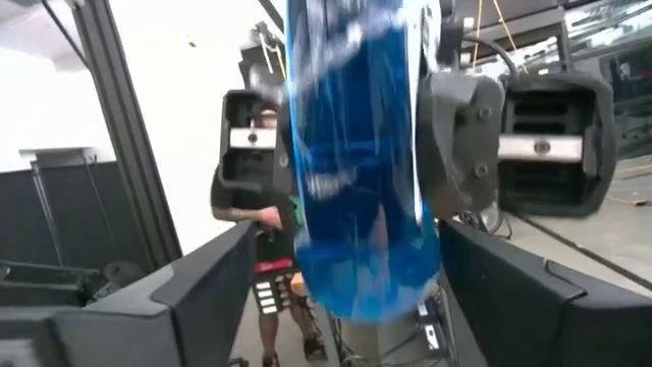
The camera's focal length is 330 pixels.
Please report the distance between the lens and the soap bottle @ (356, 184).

Roughly 0.09 m.

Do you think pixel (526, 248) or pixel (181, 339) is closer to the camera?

Pixel (181, 339).

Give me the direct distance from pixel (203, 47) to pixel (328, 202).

Roughly 2.38 m.

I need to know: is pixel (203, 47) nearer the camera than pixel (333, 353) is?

No.

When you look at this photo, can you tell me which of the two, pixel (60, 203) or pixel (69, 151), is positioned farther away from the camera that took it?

Pixel (69, 151).

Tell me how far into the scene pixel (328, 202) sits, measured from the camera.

Roughly 0.09 m.

